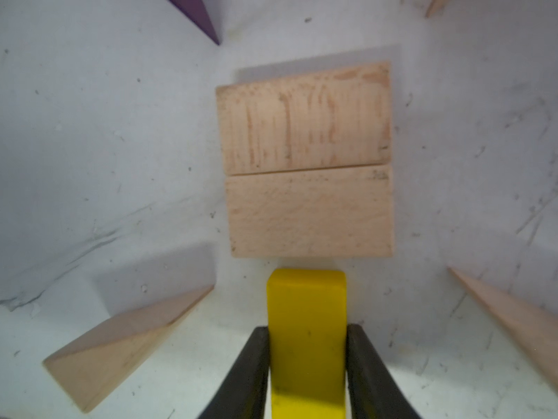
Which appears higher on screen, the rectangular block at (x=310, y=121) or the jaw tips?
The rectangular block at (x=310, y=121).
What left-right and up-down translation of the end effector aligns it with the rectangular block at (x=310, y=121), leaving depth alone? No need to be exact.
Right: 0.00 metres, up: 0.08 metres.
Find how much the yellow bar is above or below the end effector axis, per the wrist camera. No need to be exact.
Up: 0.02 metres.
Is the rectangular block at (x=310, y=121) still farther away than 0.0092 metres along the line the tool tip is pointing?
Yes.
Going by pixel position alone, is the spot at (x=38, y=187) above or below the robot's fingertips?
Above.
